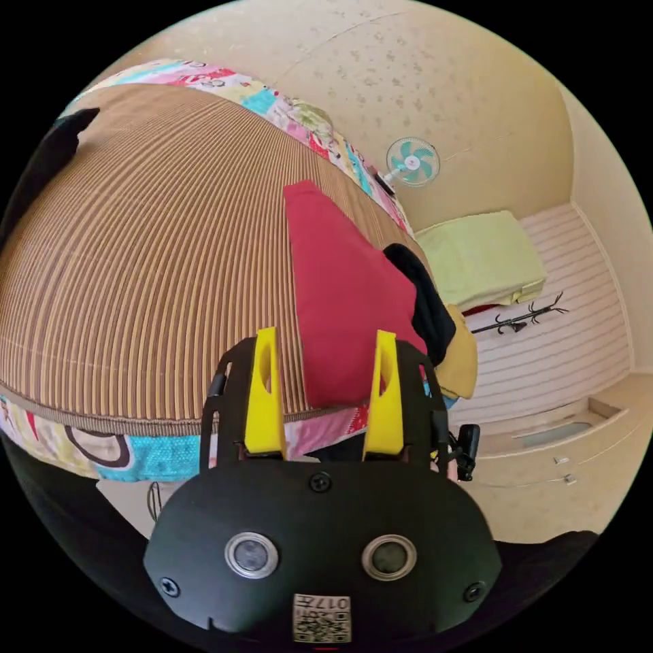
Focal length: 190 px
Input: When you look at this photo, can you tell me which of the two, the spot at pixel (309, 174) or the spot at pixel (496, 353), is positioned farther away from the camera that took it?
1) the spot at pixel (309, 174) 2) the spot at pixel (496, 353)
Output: 2
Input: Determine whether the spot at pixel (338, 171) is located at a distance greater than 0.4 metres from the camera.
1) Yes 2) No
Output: 1
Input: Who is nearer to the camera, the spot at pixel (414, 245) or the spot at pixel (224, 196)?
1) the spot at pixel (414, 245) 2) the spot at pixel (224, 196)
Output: 2
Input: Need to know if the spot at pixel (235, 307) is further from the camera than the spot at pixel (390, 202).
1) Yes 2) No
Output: 2
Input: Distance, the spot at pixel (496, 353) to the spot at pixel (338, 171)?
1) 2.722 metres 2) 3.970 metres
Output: 1
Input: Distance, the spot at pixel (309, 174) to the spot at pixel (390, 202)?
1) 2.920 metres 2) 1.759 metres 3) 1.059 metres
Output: 3
